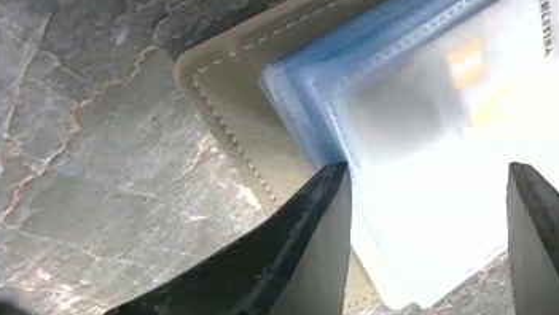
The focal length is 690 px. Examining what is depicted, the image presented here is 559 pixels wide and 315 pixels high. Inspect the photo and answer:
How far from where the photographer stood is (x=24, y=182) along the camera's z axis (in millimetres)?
149

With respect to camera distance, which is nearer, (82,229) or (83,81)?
(83,81)

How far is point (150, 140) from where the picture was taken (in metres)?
0.15

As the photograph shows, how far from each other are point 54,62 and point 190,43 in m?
0.02

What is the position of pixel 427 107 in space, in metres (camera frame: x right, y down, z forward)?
(0.031, -0.010, 0.141)

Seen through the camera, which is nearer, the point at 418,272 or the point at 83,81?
the point at 83,81

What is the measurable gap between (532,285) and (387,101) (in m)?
0.05

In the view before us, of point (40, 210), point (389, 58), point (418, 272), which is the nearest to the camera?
point (389, 58)

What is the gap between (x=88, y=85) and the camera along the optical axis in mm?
138

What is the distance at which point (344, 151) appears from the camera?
0.14 m

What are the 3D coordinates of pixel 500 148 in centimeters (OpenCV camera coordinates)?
(5.2, -0.2, 15.9)

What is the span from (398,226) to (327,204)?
4.6cm

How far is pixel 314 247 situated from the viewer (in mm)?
104

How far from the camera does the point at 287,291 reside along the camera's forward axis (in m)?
0.09

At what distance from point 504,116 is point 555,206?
0.149 feet

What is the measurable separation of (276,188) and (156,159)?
0.100 ft

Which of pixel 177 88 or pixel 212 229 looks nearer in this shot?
pixel 177 88

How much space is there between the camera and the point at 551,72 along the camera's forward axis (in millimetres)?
149

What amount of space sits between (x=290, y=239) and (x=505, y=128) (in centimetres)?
7.4

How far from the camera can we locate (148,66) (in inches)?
5.47

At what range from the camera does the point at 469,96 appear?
14.4 centimetres

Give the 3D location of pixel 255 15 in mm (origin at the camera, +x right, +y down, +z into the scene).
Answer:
(-4, -28, 137)

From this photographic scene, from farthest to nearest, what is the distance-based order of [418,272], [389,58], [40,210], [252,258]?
[418,272]
[40,210]
[389,58]
[252,258]
